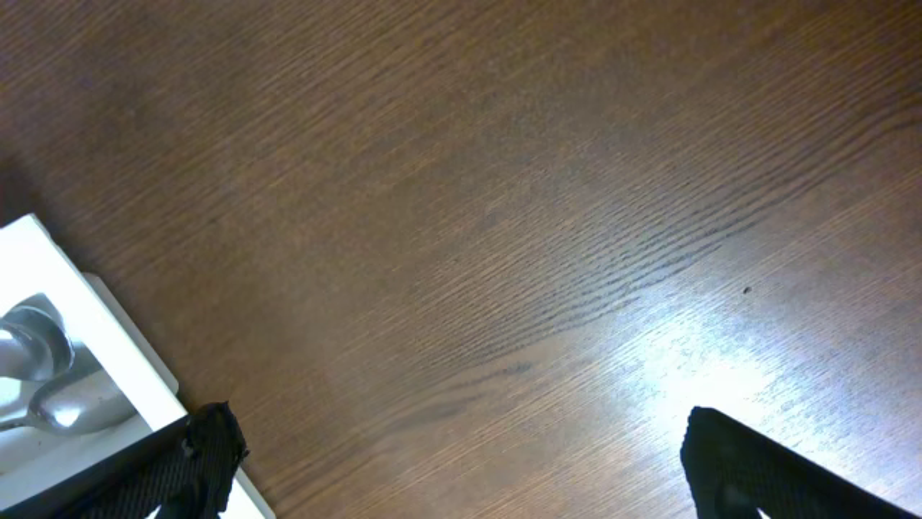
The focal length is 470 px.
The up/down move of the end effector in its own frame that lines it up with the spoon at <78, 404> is 4 inches down.
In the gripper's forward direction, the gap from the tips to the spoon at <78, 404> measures 5 inches.
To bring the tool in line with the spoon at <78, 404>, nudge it left.
